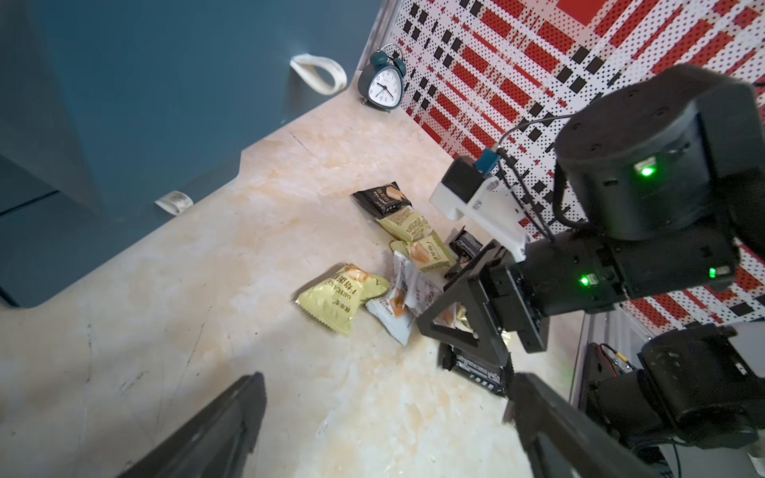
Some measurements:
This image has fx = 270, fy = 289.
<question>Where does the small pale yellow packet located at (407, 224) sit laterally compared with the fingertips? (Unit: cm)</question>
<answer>2.8cm right or so.</answer>
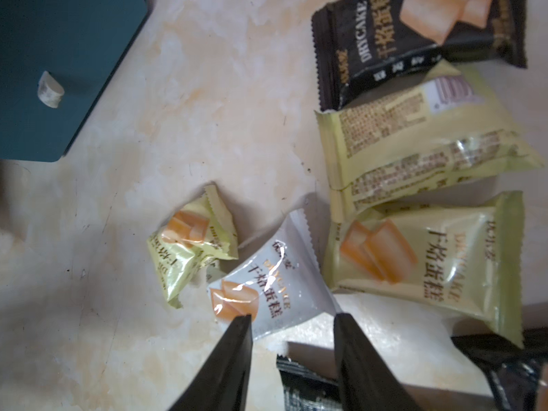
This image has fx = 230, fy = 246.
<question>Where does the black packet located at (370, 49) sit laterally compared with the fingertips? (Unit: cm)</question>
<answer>3.6cm right or so.</answer>
